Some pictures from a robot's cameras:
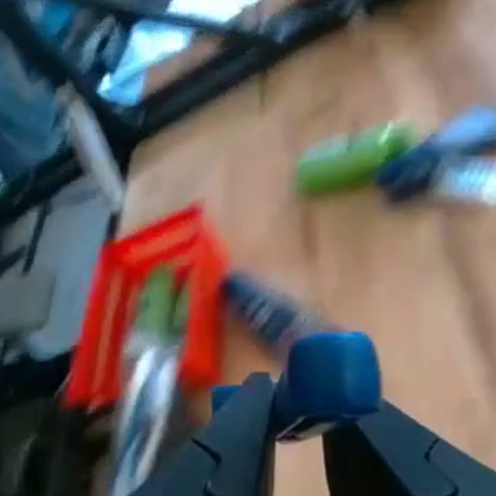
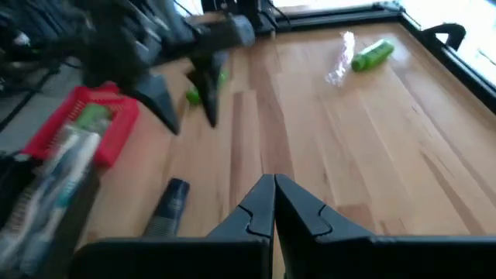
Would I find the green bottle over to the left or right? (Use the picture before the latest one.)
Right
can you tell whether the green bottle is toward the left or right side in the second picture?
Right
